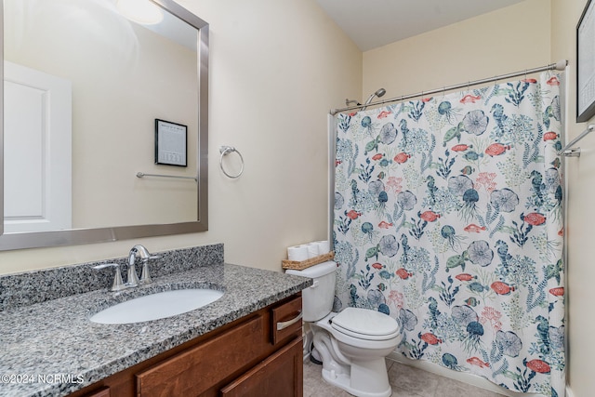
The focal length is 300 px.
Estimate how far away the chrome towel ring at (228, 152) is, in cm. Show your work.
Endpoints: (231, 146), (231, 179)
True size ≈ 16.6 cm
Size in pixels = 179 − 146 = 33 px
Depth = focal length × true size / size in pixels = 300 × 16.6 / 33 = 150.9 cm
